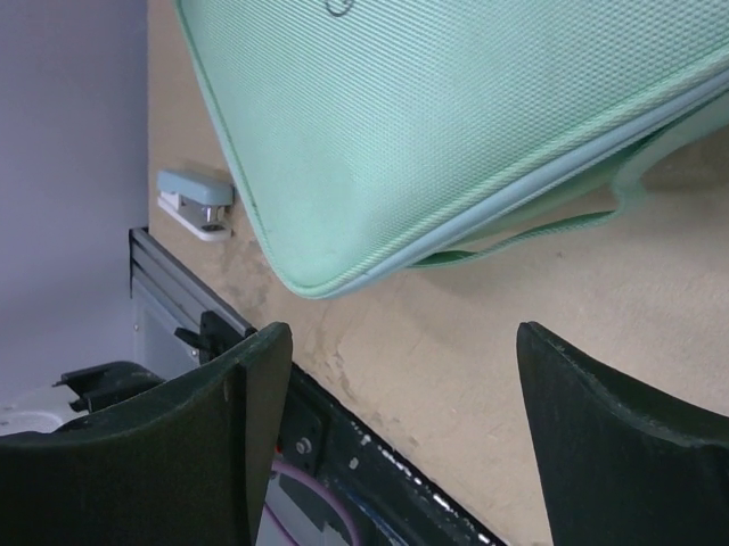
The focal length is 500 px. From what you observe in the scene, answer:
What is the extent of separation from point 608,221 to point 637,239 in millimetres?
15

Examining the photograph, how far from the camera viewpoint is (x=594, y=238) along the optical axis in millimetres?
225

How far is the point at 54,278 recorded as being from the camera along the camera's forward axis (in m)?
0.605

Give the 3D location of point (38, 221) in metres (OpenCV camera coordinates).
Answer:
(-0.354, -0.056, 0.569)

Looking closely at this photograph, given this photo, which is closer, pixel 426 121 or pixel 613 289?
pixel 426 121

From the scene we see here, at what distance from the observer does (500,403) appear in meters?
0.281

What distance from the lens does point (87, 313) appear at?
65.1 cm

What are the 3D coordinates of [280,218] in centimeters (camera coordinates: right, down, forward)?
(-3.8, -2.5, 23.3)

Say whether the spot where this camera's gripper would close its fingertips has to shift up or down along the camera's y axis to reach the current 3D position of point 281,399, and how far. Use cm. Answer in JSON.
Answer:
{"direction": "down", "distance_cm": 1.9}

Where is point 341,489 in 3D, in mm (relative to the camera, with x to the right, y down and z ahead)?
(-19, 178, 405)

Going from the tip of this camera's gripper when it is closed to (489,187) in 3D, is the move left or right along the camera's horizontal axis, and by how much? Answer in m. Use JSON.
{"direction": "right", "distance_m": 0.026}

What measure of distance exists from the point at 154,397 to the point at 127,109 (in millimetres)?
571

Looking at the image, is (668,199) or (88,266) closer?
(668,199)

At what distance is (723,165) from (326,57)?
16.0cm

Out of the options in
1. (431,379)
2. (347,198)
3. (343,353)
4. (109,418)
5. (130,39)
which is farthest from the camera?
(130,39)

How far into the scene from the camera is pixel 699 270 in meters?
0.195

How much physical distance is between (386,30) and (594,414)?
135 millimetres

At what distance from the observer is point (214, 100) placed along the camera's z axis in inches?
10.25

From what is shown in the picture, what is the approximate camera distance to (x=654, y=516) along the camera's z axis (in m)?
0.065

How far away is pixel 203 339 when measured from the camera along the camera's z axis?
50.8 cm

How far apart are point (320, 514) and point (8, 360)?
42.9cm

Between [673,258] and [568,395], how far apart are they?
5.51 inches

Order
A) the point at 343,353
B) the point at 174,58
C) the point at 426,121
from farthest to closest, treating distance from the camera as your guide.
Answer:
the point at 174,58
the point at 343,353
the point at 426,121

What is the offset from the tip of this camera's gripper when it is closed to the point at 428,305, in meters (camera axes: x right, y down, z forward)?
(0.029, 0.003, 0.160)

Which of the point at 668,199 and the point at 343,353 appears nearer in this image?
the point at 668,199

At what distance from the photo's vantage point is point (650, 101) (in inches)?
4.46

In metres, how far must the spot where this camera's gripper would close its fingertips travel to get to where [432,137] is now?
0.062
